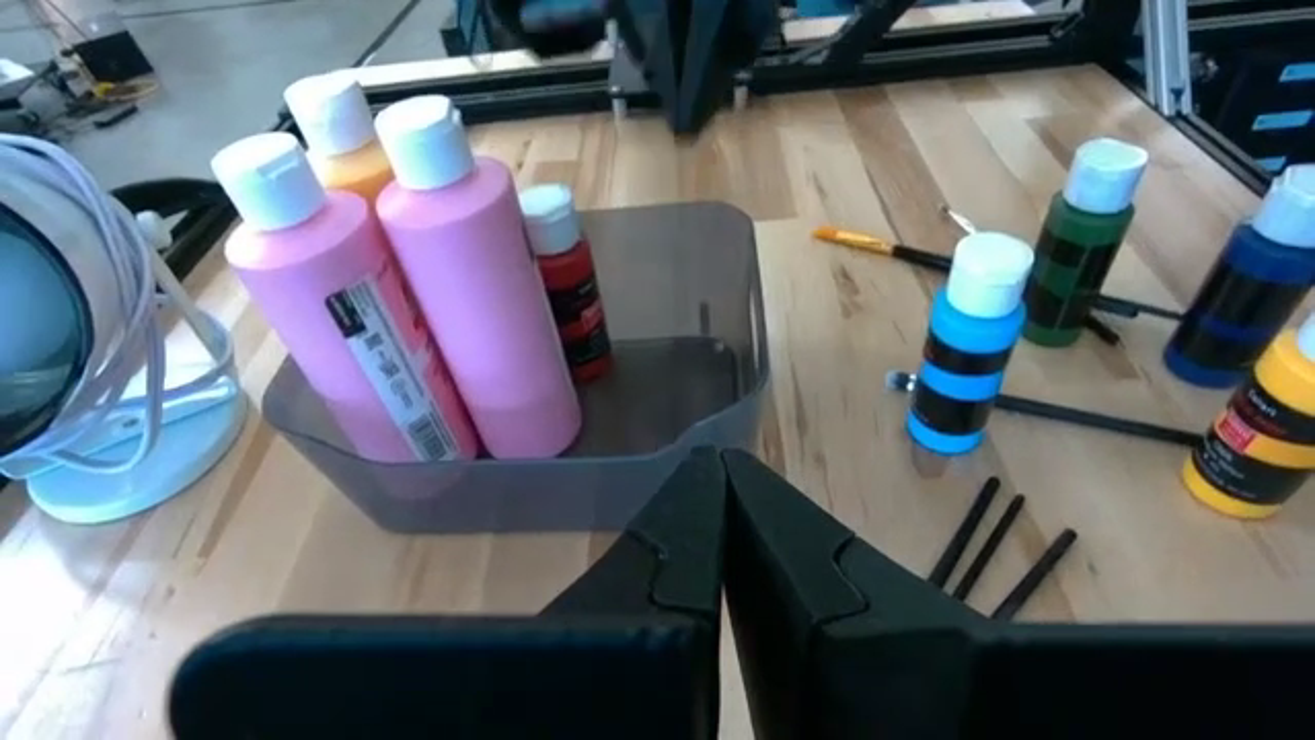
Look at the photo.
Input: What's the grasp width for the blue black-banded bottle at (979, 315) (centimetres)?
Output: Roughly 3.0 centimetres
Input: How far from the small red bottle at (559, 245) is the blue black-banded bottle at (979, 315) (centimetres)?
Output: Roughly 17.5 centimetres
